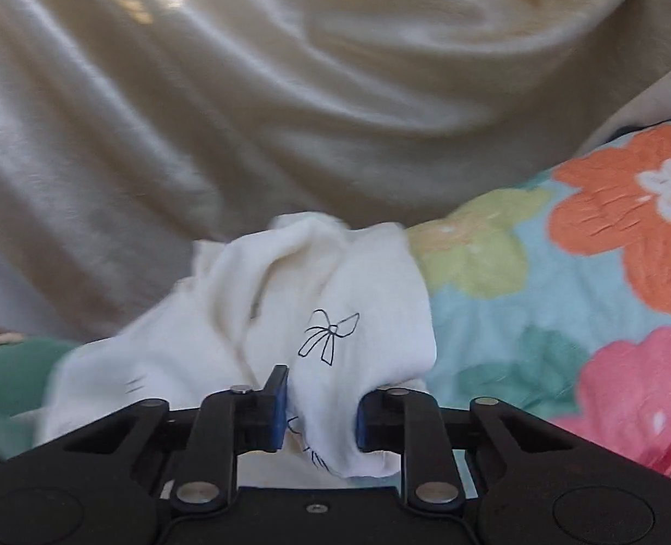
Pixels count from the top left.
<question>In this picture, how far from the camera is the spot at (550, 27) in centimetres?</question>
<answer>29 centimetres</answer>
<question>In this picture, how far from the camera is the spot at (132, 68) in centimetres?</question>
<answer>41 centimetres</answer>
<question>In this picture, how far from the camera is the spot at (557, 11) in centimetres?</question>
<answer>28 centimetres</answer>
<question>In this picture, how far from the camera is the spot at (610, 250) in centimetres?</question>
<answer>19 centimetres</answer>
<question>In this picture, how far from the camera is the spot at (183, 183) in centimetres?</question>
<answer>50 centimetres</answer>
